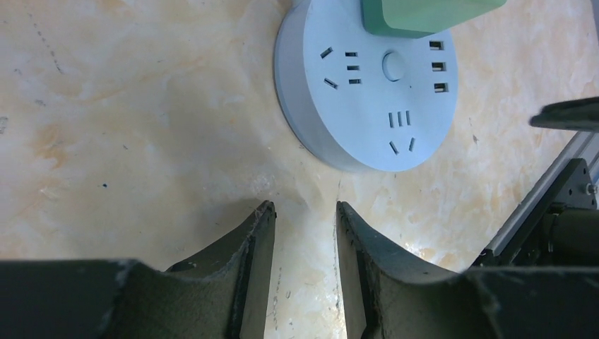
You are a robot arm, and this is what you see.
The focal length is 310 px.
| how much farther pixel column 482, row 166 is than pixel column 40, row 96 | 14 cm |
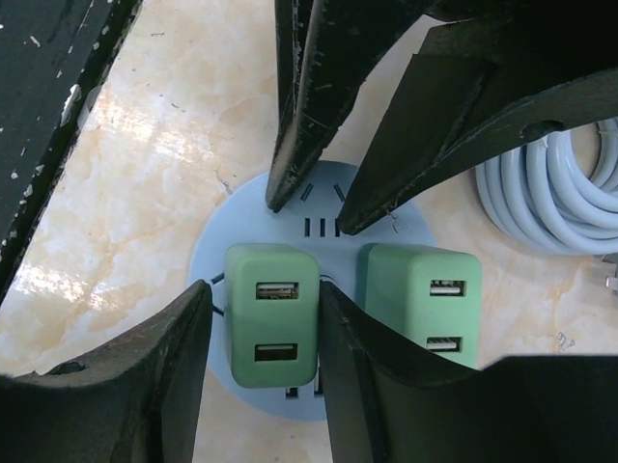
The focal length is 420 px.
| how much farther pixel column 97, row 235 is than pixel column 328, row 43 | 9 cm |
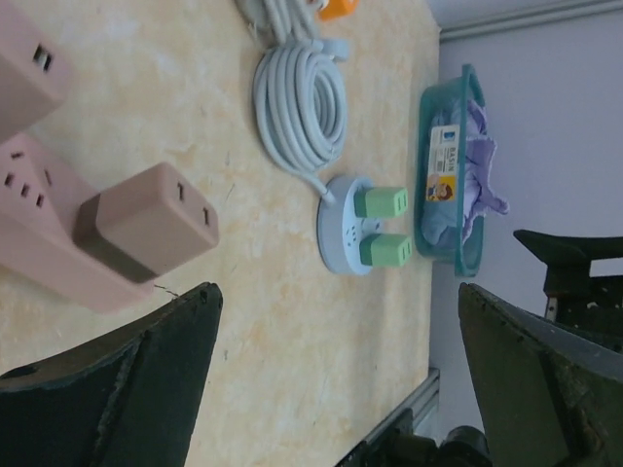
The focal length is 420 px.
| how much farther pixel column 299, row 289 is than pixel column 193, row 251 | 21 cm |
